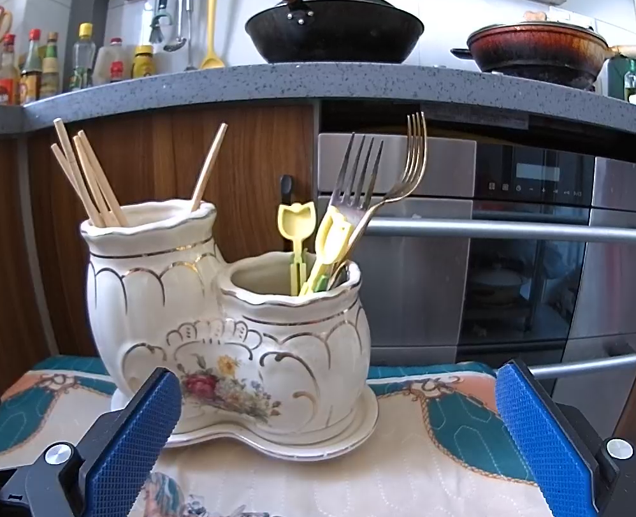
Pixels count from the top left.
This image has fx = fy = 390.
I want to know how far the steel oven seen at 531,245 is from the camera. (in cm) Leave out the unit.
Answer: 48.1
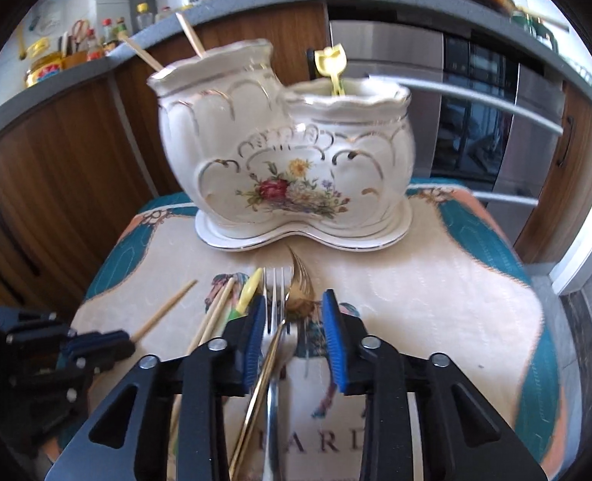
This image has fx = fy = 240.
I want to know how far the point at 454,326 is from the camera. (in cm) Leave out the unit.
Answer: 12.2
